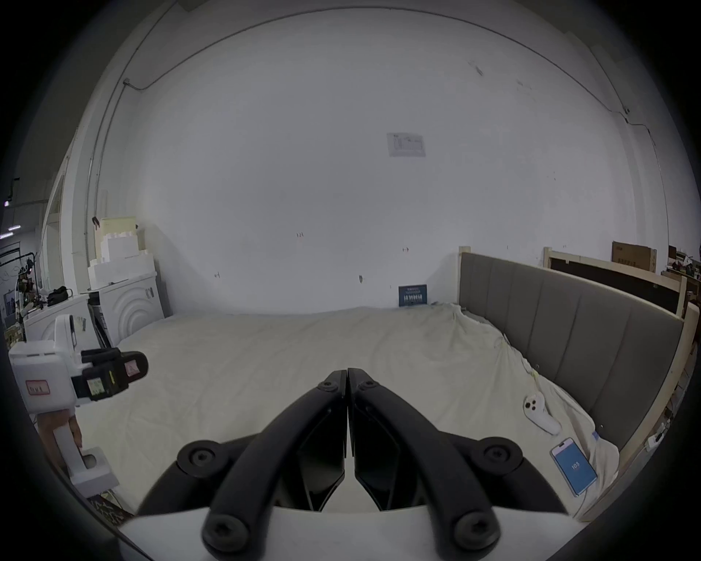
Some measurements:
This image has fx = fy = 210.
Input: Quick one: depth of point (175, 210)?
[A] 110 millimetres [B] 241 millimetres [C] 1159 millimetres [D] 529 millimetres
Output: C
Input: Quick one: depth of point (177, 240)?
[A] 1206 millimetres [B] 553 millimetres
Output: A
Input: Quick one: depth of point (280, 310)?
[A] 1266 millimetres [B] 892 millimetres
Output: A
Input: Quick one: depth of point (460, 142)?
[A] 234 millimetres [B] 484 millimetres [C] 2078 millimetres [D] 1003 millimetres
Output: D
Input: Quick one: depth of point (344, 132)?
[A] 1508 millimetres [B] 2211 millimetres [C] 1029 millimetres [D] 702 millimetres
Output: C
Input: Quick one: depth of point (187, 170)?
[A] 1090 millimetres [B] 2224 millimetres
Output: A
